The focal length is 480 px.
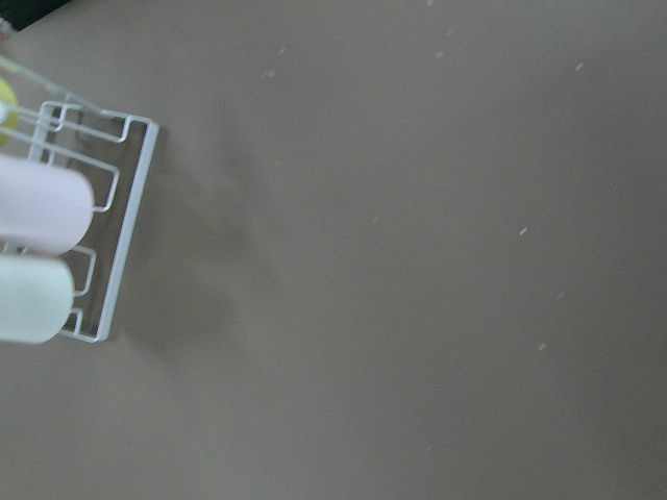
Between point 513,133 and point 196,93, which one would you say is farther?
point 196,93

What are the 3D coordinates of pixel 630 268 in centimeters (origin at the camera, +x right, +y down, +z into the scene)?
(23.7, 1.2, 38.7)

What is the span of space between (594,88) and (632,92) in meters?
0.029

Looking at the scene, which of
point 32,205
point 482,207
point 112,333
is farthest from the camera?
point 112,333

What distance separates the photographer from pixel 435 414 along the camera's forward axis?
1.337 feet

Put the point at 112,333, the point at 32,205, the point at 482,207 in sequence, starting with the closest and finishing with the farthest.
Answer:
the point at 32,205
the point at 482,207
the point at 112,333

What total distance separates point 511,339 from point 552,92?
21.2 centimetres

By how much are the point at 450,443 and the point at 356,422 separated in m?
0.080

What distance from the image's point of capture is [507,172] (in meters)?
0.413

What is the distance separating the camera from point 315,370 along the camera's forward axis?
1.416 ft

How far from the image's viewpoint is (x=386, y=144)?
43.7 centimetres

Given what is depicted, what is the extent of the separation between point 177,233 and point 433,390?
0.278 m

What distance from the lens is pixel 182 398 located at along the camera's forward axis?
45.5 centimetres

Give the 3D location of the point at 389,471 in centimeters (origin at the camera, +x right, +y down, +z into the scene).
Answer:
(4.7, 18.5, 41.1)

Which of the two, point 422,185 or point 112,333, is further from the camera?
point 112,333

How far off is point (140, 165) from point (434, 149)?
28.5cm

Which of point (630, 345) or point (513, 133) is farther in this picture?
point (513, 133)

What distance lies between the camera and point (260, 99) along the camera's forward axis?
46.6cm

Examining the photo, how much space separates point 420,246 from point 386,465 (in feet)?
0.620

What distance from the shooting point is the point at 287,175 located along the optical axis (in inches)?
17.88

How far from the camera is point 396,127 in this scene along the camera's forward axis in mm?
437

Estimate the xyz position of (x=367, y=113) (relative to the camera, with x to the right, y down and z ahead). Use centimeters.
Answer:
(3.1, -12.8, 44.4)

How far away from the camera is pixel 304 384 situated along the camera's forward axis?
432 millimetres
